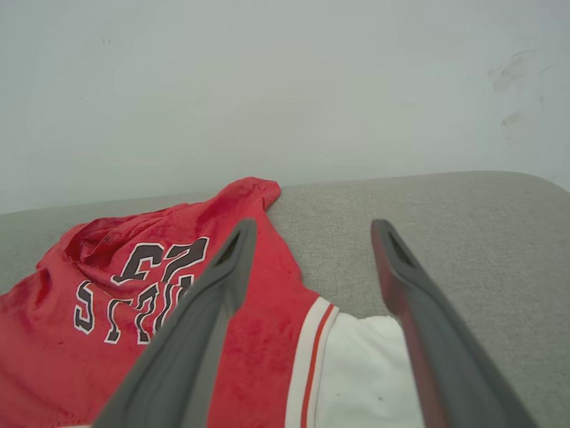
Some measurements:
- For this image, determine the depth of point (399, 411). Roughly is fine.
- 171 millimetres, roughly.
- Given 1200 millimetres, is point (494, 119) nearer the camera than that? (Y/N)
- Y
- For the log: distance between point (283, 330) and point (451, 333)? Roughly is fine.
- About 175 millimetres.
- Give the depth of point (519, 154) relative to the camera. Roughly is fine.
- It's about 554 millimetres away.
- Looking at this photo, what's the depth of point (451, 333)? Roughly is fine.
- Approximately 64 millimetres.
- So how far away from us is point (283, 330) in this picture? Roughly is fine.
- It's 222 millimetres away.
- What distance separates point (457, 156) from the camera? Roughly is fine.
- Roughly 575 millimetres from the viewpoint.
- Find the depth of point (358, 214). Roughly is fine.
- I'd say 354 millimetres.
